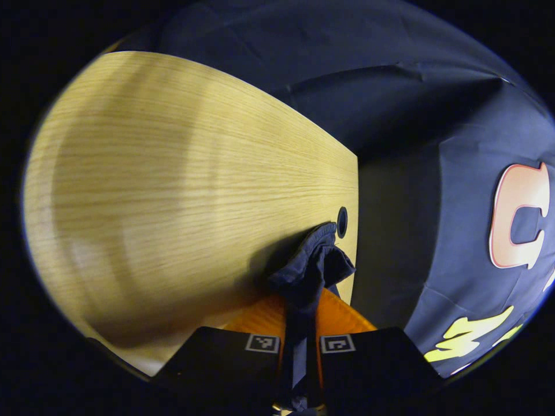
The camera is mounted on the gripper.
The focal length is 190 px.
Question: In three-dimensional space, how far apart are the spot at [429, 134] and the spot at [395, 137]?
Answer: 83 millimetres

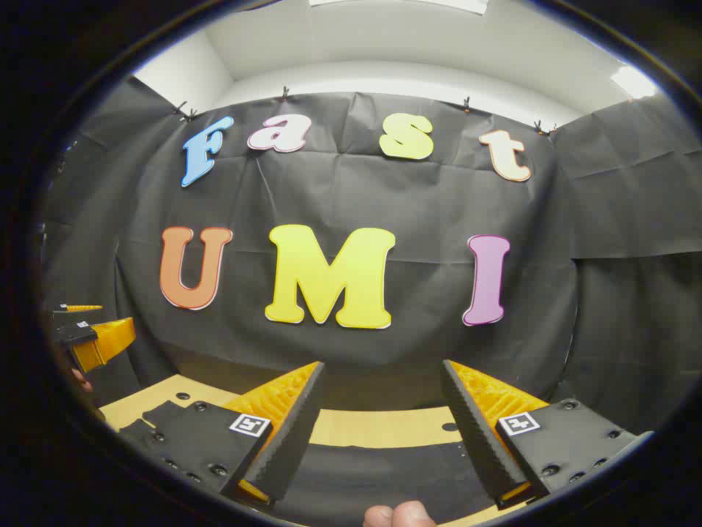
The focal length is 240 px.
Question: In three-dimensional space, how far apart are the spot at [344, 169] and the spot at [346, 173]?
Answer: 18 millimetres

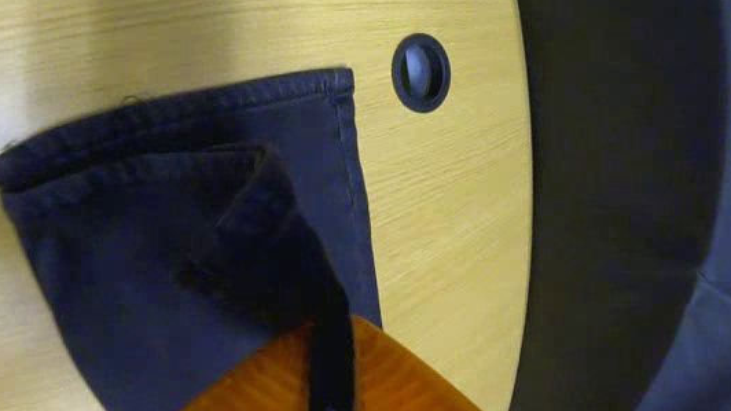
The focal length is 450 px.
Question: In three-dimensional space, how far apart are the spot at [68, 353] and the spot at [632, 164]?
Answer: 406 millimetres

